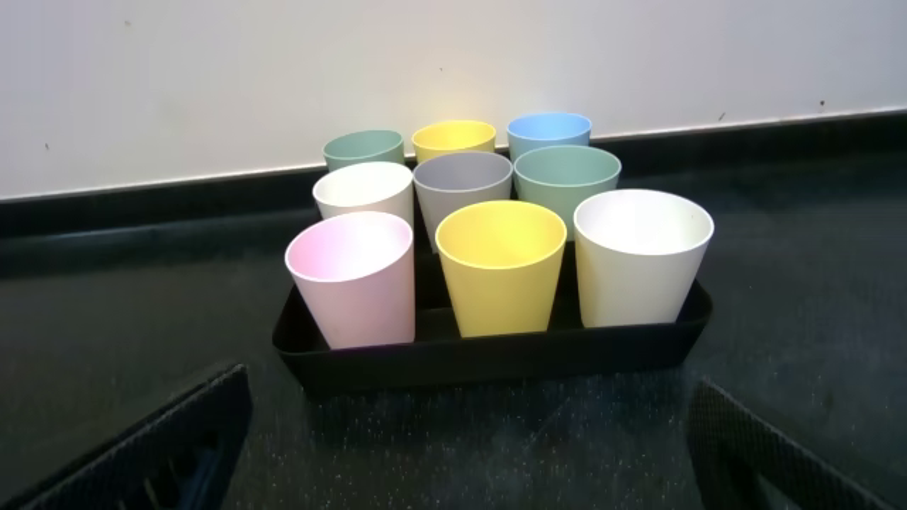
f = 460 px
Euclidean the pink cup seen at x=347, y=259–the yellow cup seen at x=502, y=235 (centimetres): 12
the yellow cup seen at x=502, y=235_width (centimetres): 8
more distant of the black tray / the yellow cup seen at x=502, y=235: yellow cup
